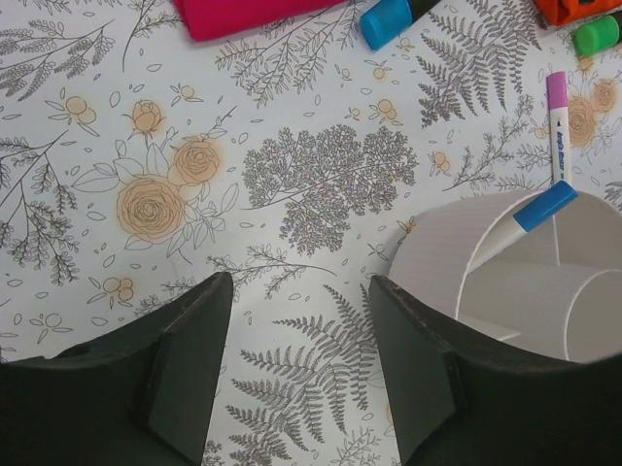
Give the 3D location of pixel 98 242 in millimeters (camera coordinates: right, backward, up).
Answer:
(-121, -225, -3)

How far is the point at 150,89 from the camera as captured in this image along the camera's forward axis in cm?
23.1

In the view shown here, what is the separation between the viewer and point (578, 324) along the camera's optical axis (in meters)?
0.215

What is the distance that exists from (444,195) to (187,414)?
256 millimetres

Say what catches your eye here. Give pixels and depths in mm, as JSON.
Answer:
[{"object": "organizer", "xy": [457, 254], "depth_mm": 200}]

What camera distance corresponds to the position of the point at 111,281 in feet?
0.746

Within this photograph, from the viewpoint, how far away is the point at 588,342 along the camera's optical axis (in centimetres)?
21.1

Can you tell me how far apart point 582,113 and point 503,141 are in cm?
9.5

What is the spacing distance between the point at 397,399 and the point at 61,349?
0.202 metres

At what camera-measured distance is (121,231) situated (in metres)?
0.229

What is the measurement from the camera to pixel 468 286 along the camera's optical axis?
0.244m

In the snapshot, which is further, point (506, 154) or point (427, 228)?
point (506, 154)

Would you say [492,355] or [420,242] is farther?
[420,242]

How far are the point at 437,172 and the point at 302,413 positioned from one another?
20.5 cm

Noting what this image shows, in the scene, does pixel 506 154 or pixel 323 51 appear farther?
pixel 506 154

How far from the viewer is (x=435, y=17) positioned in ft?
0.953

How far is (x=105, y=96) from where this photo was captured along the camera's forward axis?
0.224m

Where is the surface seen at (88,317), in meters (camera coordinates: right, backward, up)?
(-0.127, -0.224, -0.048)
